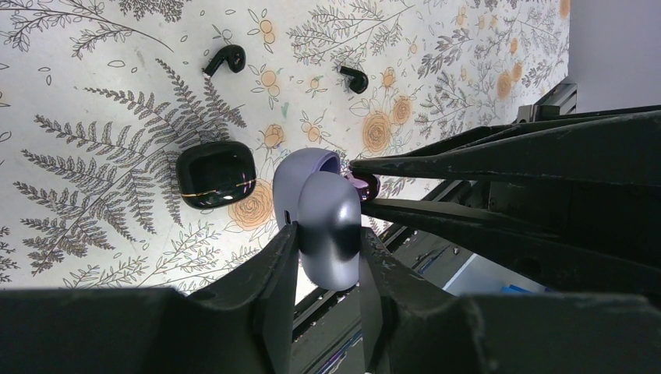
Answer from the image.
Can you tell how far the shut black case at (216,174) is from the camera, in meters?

0.224 meters from the camera.

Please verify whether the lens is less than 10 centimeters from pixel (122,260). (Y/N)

N

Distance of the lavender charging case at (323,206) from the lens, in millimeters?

Close to 133 millimeters.

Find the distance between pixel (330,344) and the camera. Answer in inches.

Roughly 14.1 inches from the viewpoint.

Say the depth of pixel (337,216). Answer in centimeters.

13.3 centimeters or so.

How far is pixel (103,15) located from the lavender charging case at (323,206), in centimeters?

17.3 centimeters

